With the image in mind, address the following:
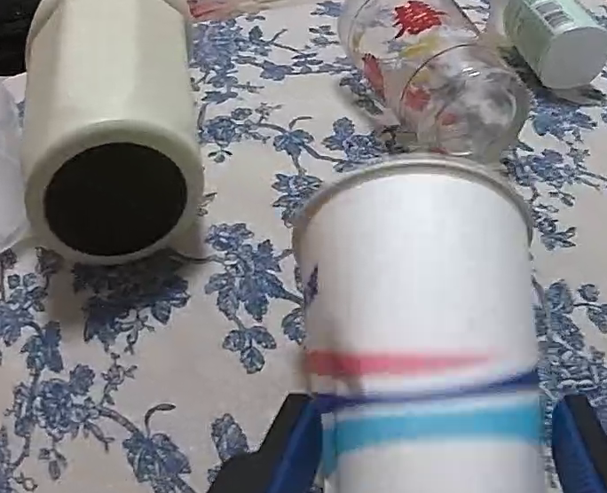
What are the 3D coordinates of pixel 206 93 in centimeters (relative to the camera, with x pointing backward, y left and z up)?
(-30.0, 5.8, 8.6)

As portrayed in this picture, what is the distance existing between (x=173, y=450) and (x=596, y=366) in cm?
14.2

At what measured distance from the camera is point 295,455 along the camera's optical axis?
9.4 centimetres

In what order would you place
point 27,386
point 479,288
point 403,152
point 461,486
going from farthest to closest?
point 403,152
point 27,386
point 479,288
point 461,486

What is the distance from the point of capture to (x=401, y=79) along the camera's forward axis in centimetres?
22.5

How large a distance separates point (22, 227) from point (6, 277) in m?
0.02

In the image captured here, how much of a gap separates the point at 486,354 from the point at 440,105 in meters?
0.14

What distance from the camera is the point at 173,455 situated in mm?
156

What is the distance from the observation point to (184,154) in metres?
0.18

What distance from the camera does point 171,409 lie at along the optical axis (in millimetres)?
167

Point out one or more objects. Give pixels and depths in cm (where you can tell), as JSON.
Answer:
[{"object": "cream jar", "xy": [114, 121], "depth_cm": 16.6}, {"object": "printed glass", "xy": [436, 69]}, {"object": "mint-green cup", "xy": [553, 30], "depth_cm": 25.8}, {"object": "paper cup", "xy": [423, 352], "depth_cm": 10.1}]

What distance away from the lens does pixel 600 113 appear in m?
0.27

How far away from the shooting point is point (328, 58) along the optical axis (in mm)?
320

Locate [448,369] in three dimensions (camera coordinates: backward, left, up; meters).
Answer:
(-0.098, -0.027, -0.023)

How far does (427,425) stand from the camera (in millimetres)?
93

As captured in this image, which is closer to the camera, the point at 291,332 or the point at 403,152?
the point at 291,332

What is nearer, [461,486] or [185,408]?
[461,486]

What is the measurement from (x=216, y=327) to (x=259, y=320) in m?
0.01
